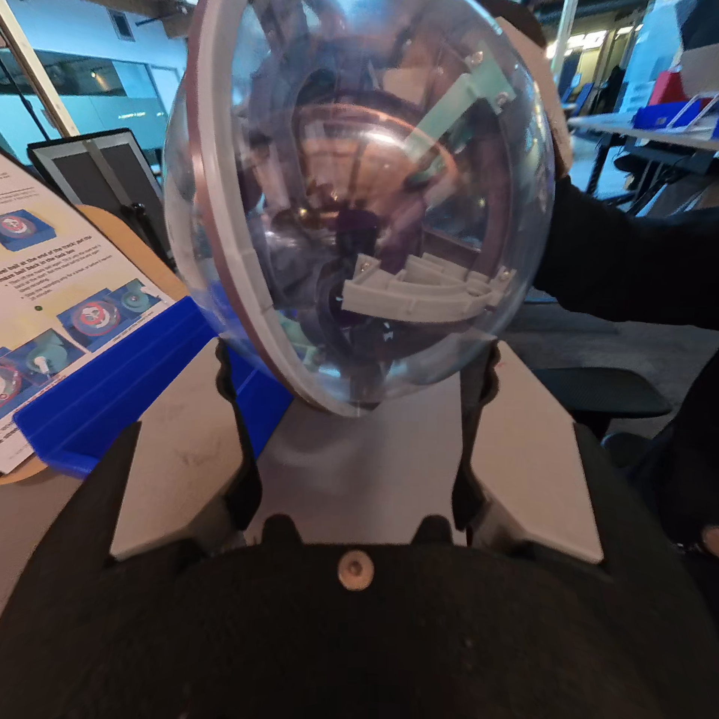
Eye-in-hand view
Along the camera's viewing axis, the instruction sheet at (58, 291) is 0.38 metres out.
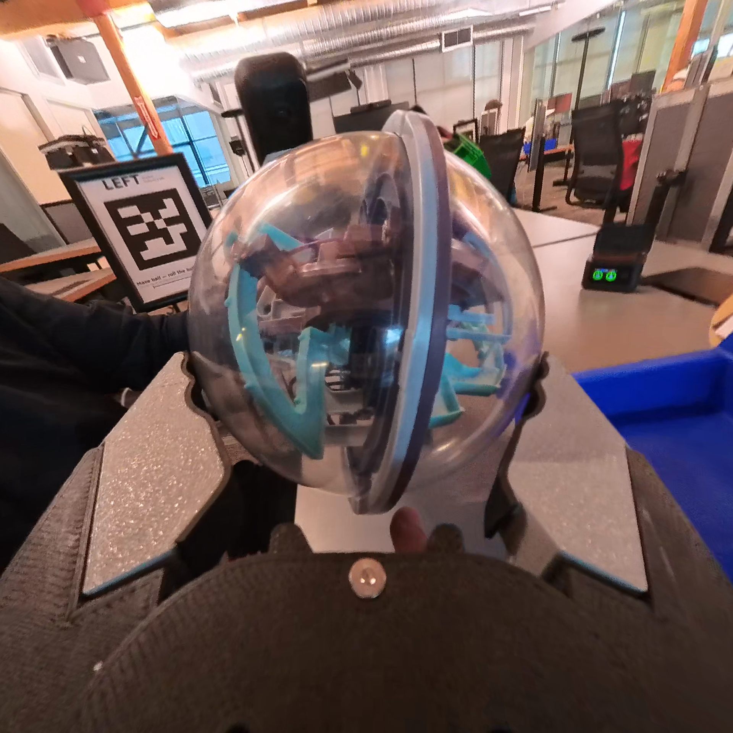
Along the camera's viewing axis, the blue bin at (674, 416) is 0.30 metres out.
